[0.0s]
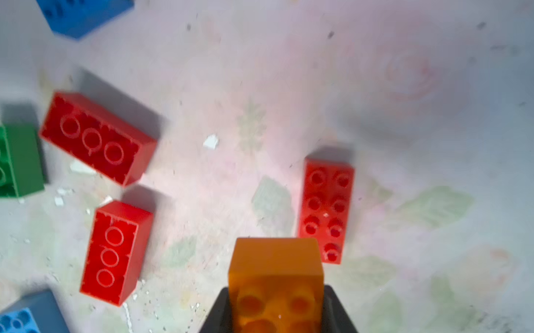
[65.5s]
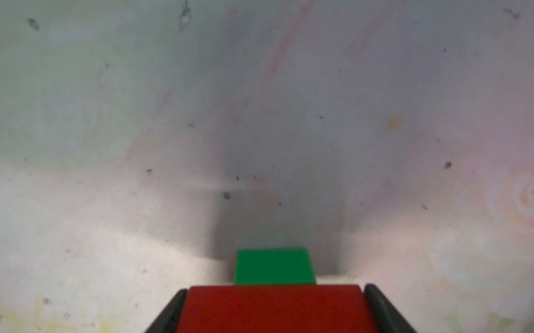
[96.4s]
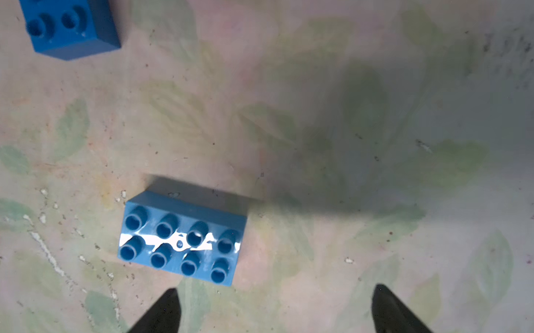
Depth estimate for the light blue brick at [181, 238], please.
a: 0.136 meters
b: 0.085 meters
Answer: a
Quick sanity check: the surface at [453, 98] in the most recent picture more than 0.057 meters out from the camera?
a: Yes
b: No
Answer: a
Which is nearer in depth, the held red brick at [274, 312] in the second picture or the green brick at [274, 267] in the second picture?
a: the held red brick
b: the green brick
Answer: a
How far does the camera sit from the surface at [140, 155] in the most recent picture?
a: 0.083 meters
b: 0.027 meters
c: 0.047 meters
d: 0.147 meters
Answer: d
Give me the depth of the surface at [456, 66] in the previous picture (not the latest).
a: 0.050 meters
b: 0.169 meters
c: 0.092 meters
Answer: c
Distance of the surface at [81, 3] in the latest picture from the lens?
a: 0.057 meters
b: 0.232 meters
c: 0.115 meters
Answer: c
